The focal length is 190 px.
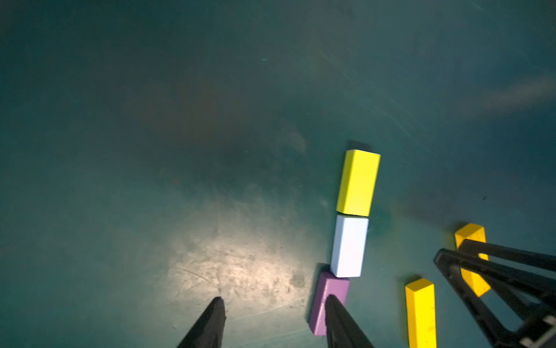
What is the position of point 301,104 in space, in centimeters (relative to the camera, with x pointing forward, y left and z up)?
(18.0, -2.4, 6.8)

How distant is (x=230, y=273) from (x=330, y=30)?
230 mm

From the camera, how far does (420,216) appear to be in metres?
0.232

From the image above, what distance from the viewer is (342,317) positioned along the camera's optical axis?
75 millimetres

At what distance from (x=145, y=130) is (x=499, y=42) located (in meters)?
0.382

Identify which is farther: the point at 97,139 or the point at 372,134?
the point at 372,134

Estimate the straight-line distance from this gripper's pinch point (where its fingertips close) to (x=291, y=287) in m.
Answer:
0.122

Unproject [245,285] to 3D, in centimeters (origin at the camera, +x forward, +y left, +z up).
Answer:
(19.1, 2.9, -9.3)

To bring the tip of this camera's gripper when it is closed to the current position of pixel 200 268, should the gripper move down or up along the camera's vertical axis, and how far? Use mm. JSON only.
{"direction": "down", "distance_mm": 23}

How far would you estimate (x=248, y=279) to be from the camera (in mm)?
191

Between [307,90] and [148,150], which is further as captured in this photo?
[307,90]

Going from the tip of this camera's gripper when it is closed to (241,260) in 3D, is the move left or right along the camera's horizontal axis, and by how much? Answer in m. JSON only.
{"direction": "left", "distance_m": 0.033}

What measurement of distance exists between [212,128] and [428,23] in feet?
0.784

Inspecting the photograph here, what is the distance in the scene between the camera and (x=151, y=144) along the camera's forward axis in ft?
0.511

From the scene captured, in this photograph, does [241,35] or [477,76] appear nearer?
[241,35]

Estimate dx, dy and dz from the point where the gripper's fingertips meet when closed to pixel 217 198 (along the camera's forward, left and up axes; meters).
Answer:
(0.079, 0.051, 0.038)

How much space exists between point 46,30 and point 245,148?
5.94 inches

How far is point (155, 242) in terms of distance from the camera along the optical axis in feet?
0.547

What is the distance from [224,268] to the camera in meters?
0.184

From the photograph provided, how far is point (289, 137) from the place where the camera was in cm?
18.2

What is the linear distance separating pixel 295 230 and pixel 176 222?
0.362ft

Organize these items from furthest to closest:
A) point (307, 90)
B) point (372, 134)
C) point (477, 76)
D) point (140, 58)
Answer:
point (477, 76)
point (372, 134)
point (307, 90)
point (140, 58)

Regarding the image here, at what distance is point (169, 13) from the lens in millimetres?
147

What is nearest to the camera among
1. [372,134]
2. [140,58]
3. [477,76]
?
[140,58]

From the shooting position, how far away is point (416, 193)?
22.6cm

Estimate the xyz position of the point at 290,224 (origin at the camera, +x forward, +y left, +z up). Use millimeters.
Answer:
(194, -16, -39)

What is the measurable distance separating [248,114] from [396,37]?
0.166 metres
